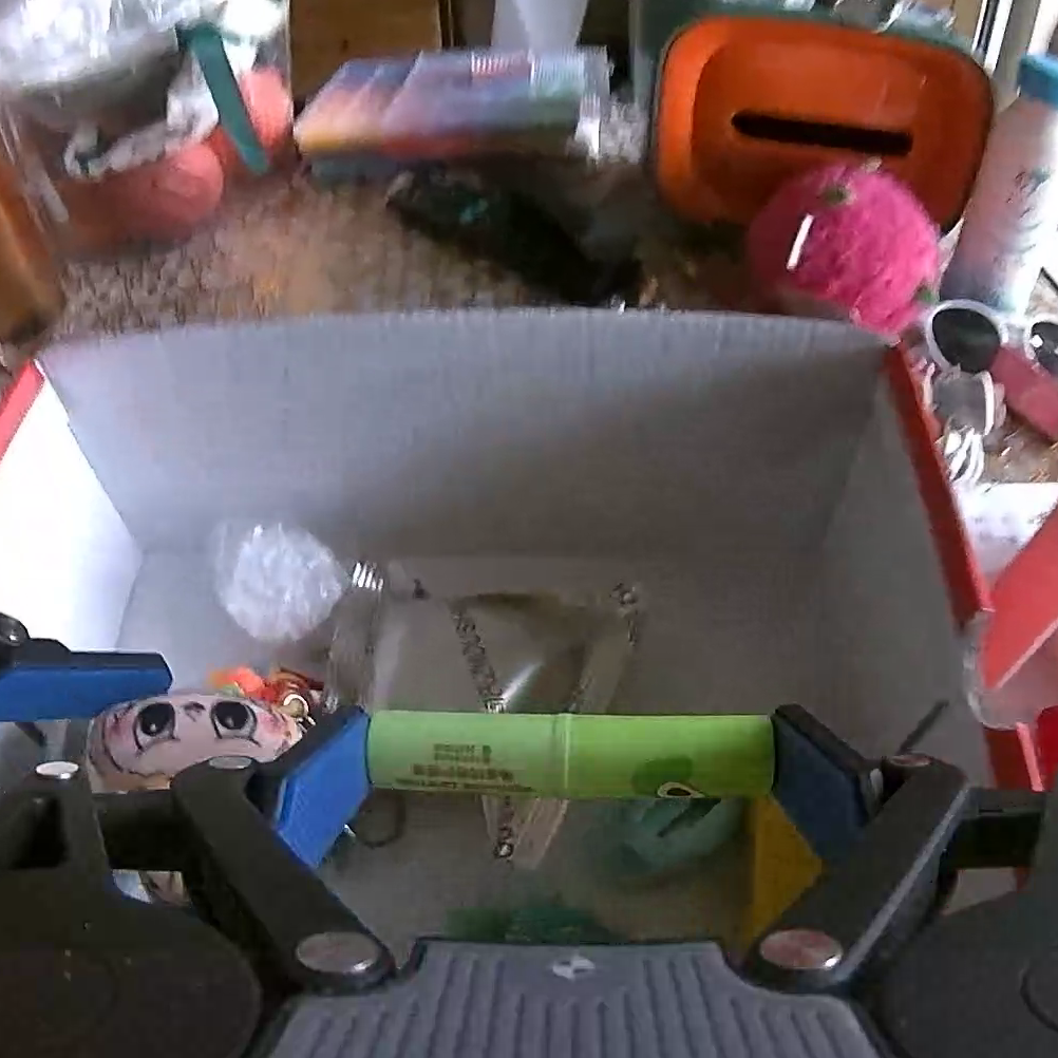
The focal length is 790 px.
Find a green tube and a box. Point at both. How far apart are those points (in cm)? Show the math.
Green tube: pixel (568, 752), depth: about 14.2 cm
Box: pixel (473, 430), depth: about 25.5 cm
Offset in the image plane: about 8.0 cm
Depth offset = 25.5 - 14.2 = 11.3 cm
Straight-line distance = sqrt(offset in the image plane^2 + depth offset^2) = sqrt(8.0^2 + 11.3^2) = 13.8 cm
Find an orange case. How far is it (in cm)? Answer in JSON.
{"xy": [822, 124], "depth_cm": 37.2}
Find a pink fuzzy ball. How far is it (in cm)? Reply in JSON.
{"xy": [843, 250], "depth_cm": 34.3}
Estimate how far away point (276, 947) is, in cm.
5.3
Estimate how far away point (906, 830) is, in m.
0.07
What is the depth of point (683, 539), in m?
0.29
